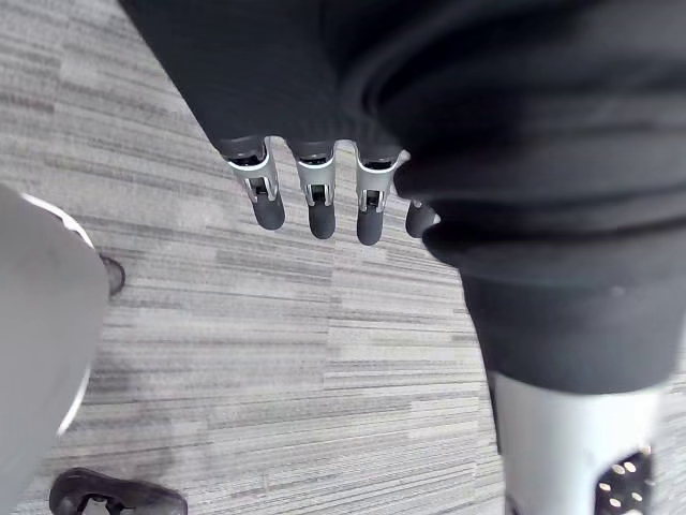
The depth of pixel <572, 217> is 5.4 centimeters.
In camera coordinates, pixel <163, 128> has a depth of 50.8 centimeters.
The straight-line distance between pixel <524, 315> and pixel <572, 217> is 2.2 centimeters.
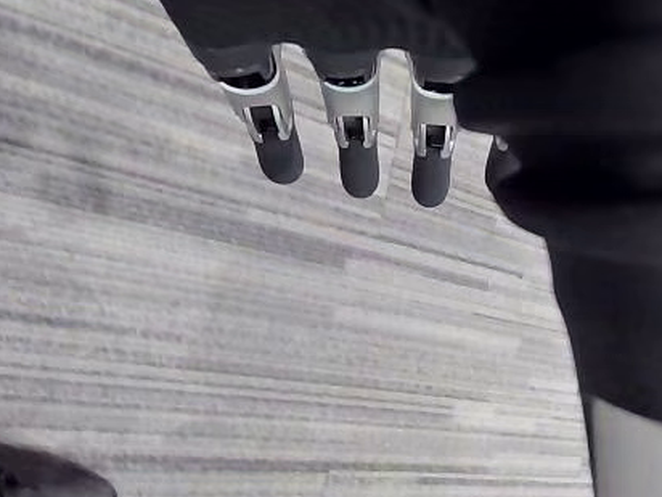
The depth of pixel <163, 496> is 57.2 centimeters.
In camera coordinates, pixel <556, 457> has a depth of 78.6 centimeters.
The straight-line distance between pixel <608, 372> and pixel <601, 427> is 1.2 centimeters.
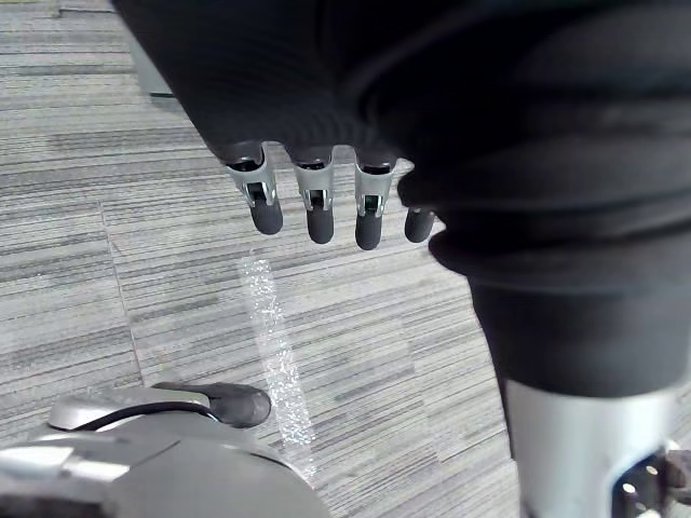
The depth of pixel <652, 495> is 6.5 centimeters.
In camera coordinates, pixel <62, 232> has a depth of 55.1 centimeters.
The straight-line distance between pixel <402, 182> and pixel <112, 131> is 71.8 centimeters.
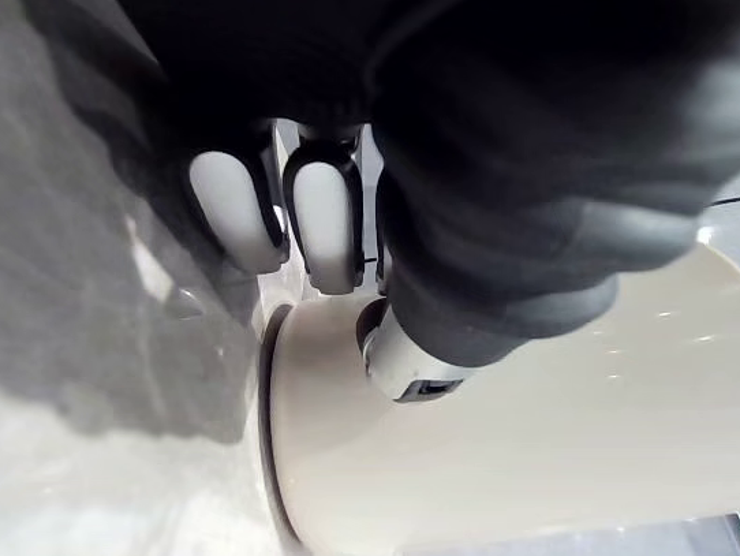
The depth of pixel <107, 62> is 8.1 centimeters.
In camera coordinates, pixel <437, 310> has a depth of 7.5 centimeters.
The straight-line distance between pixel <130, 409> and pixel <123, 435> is 0.4 centimeters.
